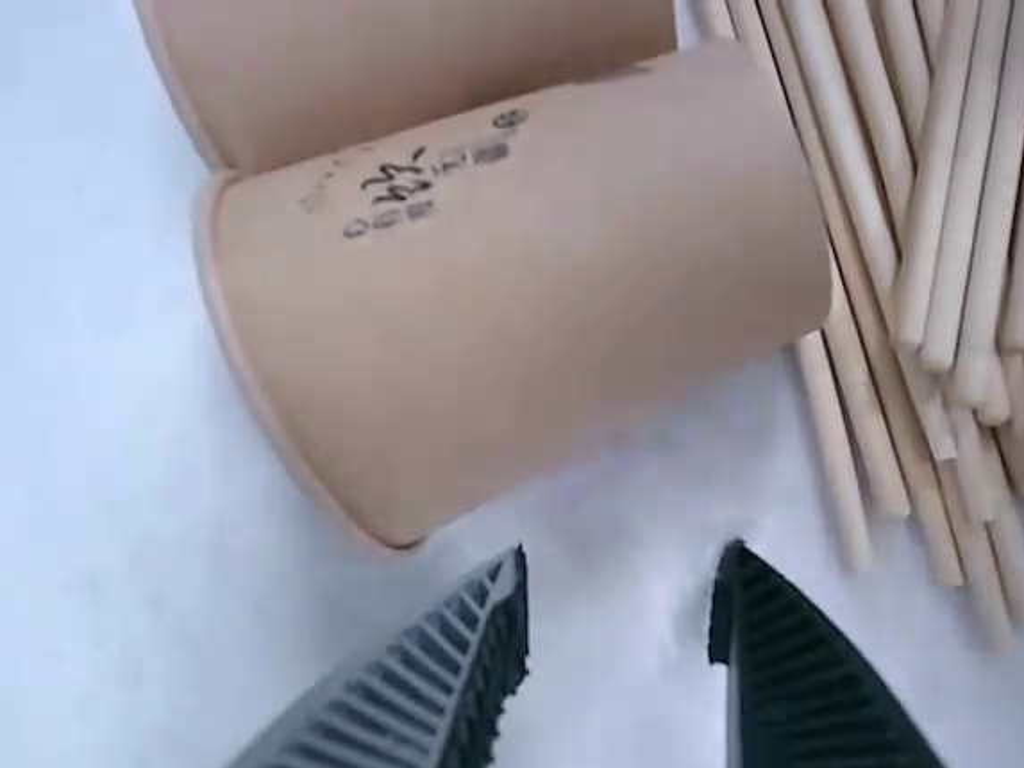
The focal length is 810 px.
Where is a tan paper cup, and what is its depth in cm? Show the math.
Location: (451, 299)
Endpoints: (242, 379), (820, 224)
Span in pixels = sqrt((820 - 242)^2 + (379 - 224)^2) = 598 px
Physical span ≈ 8.0 cm
Depth = focal length * physical span / span in pixels = 810 * 8.0 / 598 = 10.8 cm
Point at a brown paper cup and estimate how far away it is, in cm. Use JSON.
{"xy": [276, 81], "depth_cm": 12.4}
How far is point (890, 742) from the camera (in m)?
0.089
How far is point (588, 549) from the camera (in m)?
0.152
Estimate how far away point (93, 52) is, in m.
0.195
